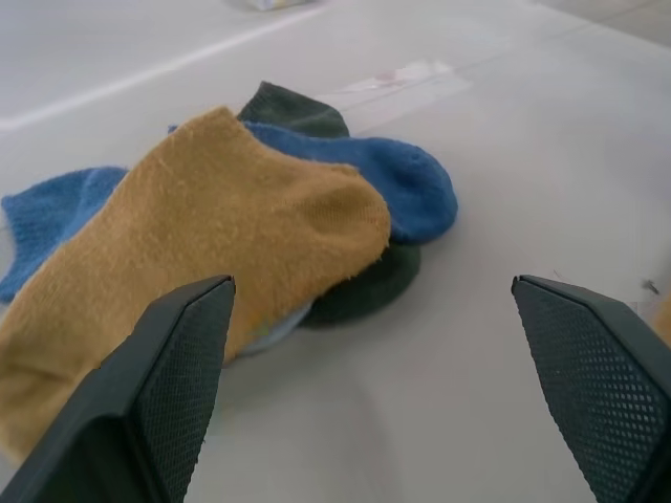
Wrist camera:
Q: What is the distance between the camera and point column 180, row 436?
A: 6.9 cm
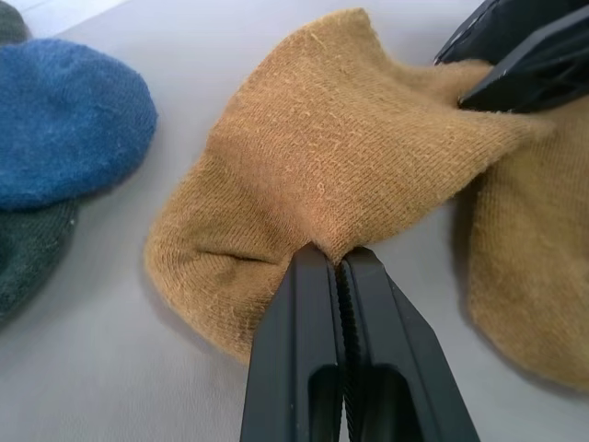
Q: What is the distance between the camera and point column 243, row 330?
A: 9.0 cm
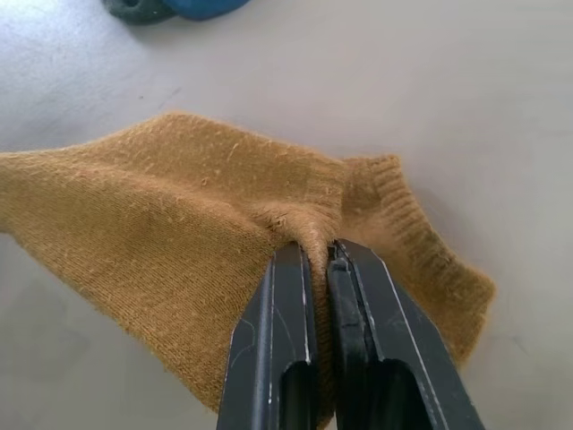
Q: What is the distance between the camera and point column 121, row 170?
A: 12.9 cm
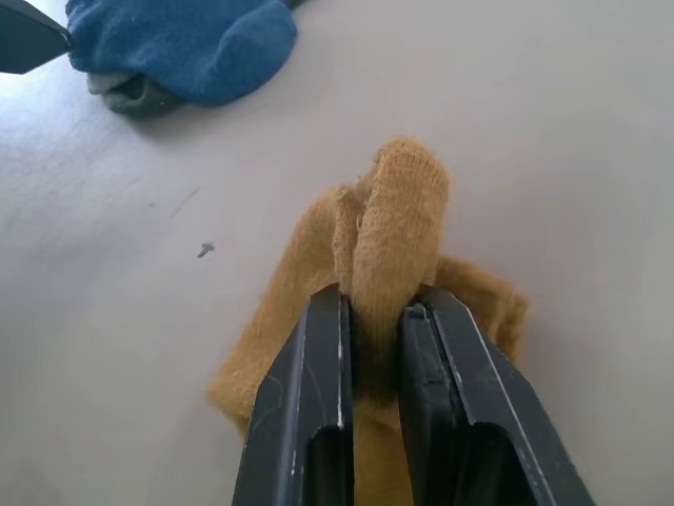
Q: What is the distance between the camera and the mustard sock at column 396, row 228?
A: 7.8 cm
